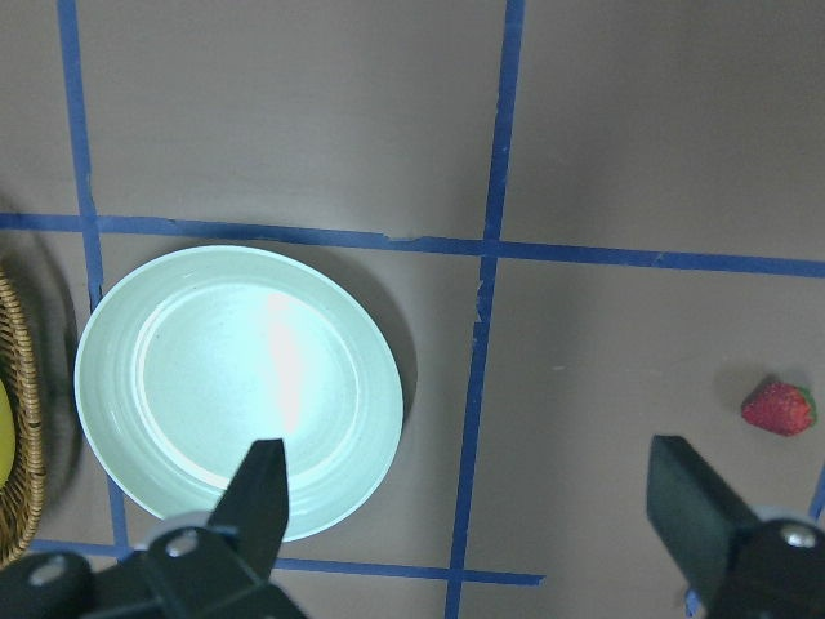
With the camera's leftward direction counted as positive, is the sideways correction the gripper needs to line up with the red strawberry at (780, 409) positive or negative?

negative

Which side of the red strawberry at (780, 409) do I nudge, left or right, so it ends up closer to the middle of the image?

right

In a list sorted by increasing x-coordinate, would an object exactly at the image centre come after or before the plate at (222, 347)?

after

